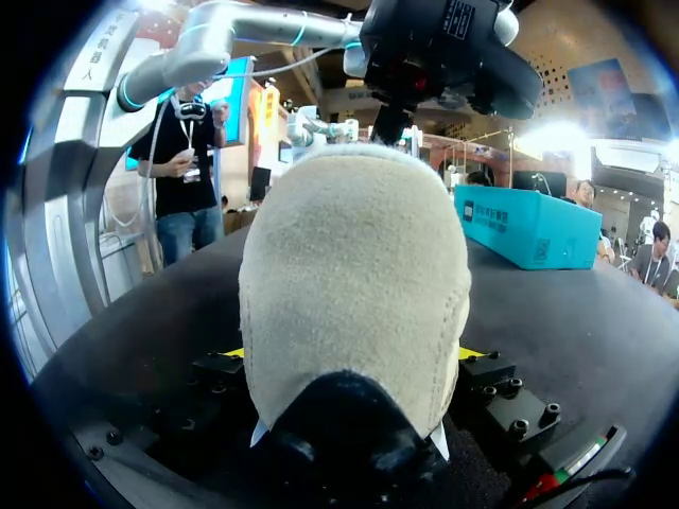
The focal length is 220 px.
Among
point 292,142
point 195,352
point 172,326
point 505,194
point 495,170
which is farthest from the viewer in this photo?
point 495,170

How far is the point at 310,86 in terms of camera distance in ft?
15.467

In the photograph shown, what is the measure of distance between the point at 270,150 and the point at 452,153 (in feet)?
16.456

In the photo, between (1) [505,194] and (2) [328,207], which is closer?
(2) [328,207]

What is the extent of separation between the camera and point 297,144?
1.496m

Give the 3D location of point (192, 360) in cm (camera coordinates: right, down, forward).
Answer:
(-12.5, 7.7, 12.6)

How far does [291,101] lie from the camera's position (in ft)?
16.847

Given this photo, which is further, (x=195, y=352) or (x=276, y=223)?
(x=195, y=352)

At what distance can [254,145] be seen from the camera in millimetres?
3797

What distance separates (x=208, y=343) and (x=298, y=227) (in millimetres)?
167

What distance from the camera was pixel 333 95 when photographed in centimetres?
536.5

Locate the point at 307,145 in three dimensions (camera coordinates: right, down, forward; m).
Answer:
(-0.400, -0.971, 1.676)

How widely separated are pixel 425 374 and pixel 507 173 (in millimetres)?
6697

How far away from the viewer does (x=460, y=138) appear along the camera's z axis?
530.1cm

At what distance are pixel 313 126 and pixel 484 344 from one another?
1508 millimetres

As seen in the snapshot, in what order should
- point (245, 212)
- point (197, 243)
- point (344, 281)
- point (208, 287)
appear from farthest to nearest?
point (245, 212)
point (197, 243)
point (208, 287)
point (344, 281)

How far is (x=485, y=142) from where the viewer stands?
485.3 cm

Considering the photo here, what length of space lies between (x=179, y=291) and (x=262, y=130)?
502.0cm

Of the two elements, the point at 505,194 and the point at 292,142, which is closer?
the point at 505,194

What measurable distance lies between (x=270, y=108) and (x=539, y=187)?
7.073 metres

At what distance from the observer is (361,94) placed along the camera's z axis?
533.4 cm

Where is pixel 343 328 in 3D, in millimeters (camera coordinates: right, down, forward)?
(-2, 14, 47)

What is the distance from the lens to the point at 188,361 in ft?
0.407
